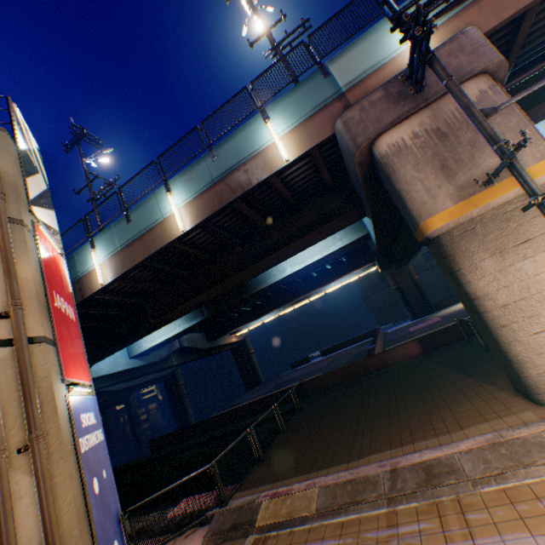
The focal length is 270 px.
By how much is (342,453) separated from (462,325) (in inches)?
419

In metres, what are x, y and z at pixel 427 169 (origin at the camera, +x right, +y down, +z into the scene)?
(4.17, -2.79, 7.35)

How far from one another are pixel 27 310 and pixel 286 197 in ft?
30.1

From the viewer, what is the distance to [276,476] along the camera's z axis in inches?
325

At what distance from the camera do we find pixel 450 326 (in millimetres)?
14633

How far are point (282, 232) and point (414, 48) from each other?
27.2 ft

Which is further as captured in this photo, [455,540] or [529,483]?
[529,483]

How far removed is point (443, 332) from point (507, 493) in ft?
37.9

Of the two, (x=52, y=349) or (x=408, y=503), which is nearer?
(x=408, y=503)

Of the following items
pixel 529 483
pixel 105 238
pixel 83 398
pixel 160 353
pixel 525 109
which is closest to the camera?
pixel 529 483

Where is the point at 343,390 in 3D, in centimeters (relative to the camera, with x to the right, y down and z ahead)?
(391, 649, 1498)

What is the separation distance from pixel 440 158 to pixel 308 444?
9945 millimetres

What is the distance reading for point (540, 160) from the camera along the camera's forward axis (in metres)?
6.46

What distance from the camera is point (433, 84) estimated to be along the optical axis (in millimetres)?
7438

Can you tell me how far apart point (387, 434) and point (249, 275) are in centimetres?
976

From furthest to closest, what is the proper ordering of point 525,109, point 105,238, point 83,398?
point 105,238, point 525,109, point 83,398

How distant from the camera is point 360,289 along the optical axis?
1875 inches

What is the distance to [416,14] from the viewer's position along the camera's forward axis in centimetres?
546

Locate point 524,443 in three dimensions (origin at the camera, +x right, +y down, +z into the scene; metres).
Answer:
(4.79, 3.24, 5.17)

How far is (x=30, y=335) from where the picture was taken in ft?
18.7

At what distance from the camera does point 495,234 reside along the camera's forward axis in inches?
263

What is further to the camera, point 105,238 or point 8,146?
point 105,238

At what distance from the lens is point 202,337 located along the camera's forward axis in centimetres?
3312
